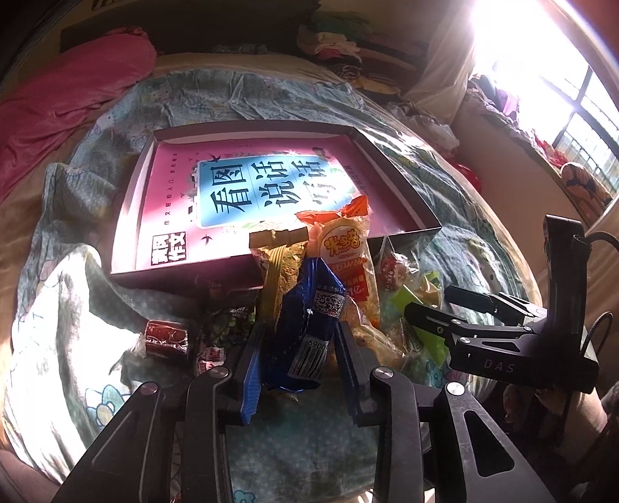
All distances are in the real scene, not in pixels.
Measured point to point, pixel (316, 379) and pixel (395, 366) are 64 mm apart.
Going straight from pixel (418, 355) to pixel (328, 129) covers 325 mm.
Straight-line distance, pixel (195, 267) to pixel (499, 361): 198 mm.
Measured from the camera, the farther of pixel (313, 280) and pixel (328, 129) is pixel (328, 129).
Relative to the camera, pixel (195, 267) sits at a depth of 143 mm.
